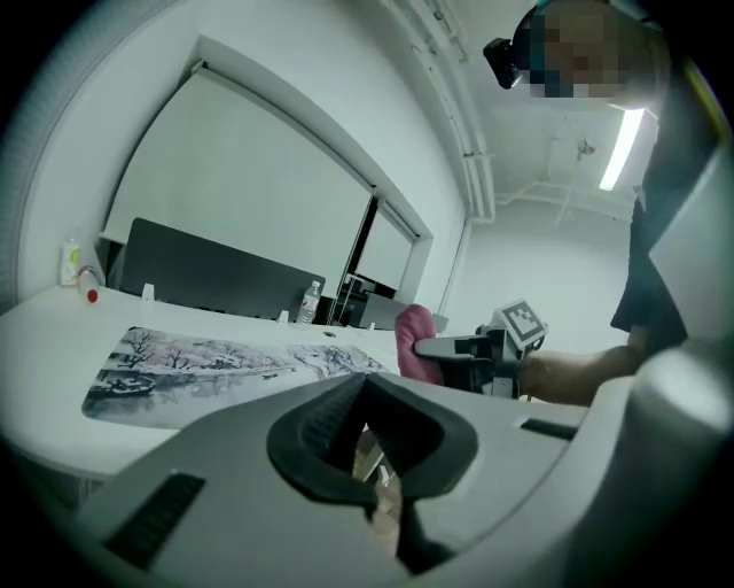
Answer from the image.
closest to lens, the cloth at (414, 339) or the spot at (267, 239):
The cloth at (414, 339).
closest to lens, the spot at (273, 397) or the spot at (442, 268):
The spot at (273, 397).
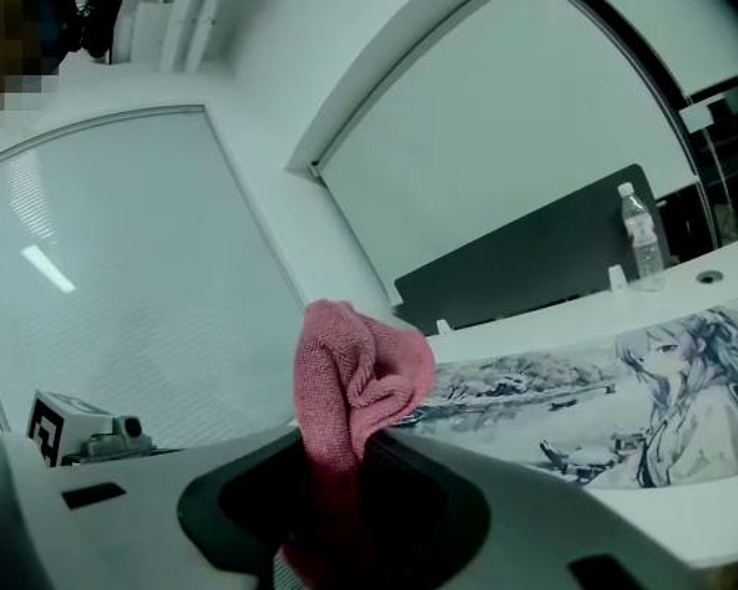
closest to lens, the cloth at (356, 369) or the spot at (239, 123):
The cloth at (356, 369).
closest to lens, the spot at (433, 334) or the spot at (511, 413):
The spot at (511, 413).
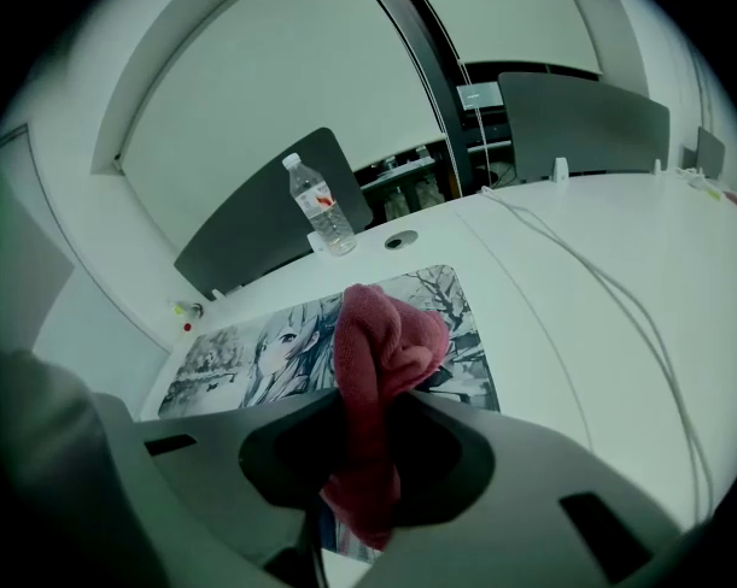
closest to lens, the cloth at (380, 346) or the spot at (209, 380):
The cloth at (380, 346).
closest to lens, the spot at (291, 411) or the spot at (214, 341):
The spot at (291, 411).
